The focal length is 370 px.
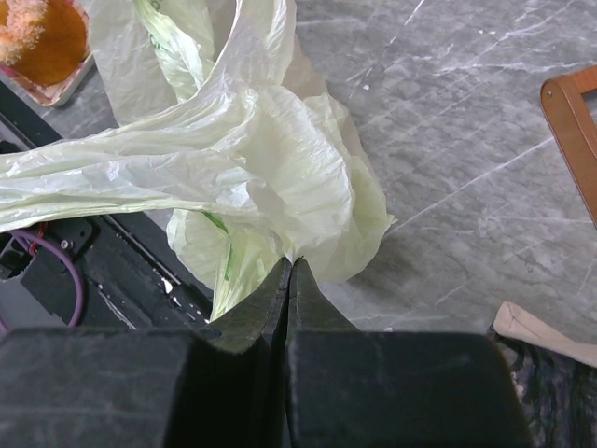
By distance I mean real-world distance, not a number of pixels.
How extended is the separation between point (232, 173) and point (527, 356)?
27.8cm

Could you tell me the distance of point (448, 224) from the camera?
34.0cm

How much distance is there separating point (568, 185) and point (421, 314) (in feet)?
0.57

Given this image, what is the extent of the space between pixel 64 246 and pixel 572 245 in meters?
0.52

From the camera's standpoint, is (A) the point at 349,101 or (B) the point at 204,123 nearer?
(B) the point at 204,123

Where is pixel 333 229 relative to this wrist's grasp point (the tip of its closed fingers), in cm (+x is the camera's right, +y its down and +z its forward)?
(1.8, -1.5, 1.3)

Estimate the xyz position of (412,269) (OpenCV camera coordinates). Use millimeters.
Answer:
(100, 44, 342)

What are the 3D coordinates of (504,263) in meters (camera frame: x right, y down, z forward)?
(0.177, 0.037, 0.324)

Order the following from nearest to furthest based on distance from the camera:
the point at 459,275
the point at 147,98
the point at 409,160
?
1. the point at 147,98
2. the point at 459,275
3. the point at 409,160

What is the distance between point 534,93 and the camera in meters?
0.34

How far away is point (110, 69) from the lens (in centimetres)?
26.6

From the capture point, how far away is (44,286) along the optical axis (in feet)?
1.42

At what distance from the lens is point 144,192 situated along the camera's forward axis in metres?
0.13

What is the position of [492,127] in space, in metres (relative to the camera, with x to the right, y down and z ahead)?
(0.175, -0.089, 0.343)

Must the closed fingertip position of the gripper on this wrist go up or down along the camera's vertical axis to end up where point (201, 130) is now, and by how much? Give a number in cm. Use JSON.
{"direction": "up", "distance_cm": 5.6}

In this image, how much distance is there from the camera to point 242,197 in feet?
0.45

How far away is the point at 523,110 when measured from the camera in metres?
0.34

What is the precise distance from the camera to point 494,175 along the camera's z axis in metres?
0.34

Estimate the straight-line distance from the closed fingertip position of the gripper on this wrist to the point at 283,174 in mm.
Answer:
44

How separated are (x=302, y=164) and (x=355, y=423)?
146mm

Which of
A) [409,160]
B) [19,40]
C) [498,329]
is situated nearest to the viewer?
[498,329]

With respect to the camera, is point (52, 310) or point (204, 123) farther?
point (52, 310)

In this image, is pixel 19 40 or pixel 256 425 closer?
pixel 256 425

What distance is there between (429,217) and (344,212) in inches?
8.06

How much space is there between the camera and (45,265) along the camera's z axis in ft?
1.43

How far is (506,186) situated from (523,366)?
154 mm

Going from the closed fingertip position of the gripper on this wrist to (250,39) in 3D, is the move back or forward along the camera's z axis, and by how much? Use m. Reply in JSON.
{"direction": "forward", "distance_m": 0.034}
